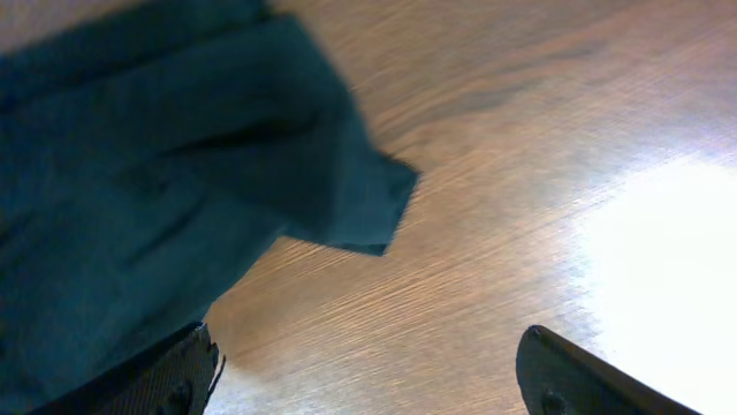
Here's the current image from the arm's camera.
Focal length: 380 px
Query: Along the line the hand is pointing, how far ahead of the fingertips does the fabric seen at (188,151) lie? Give it in centimetres.
Result: 16.4 cm.
Query: How far laterally do the gripper fingers have to travel to be aligned with the fabric seen at (188,151)? Give it in centimetres.
Result: 11.7 cm left.
